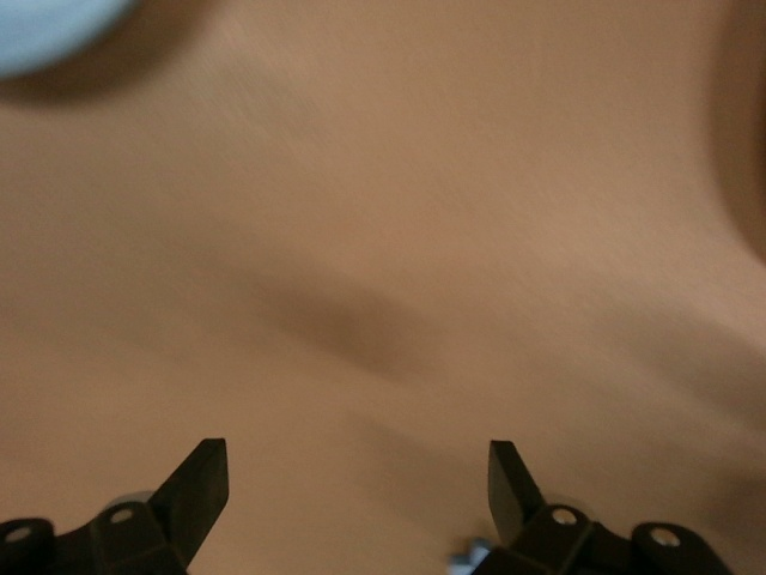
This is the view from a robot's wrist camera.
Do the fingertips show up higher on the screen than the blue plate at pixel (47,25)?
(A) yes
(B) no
(B) no
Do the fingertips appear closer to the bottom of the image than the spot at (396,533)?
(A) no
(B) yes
(A) no
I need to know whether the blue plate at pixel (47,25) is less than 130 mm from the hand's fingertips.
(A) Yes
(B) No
(B) No
